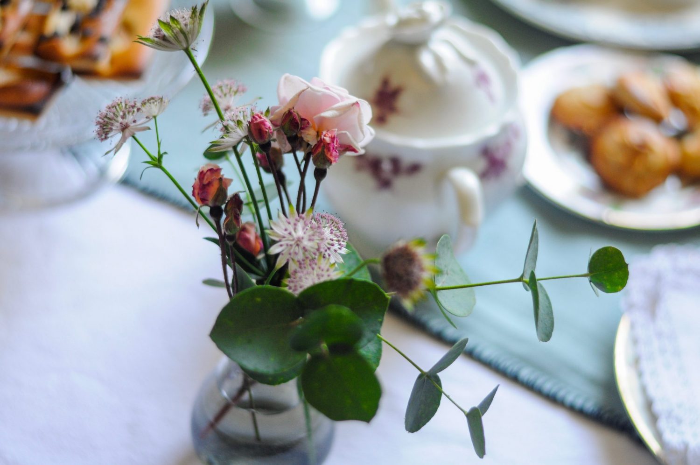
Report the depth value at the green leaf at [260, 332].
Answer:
Approx. 35.8 cm
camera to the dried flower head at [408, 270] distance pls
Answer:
Approx. 35.4 cm
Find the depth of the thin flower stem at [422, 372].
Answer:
Approx. 37.0 cm
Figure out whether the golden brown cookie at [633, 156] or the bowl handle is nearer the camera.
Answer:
The bowl handle
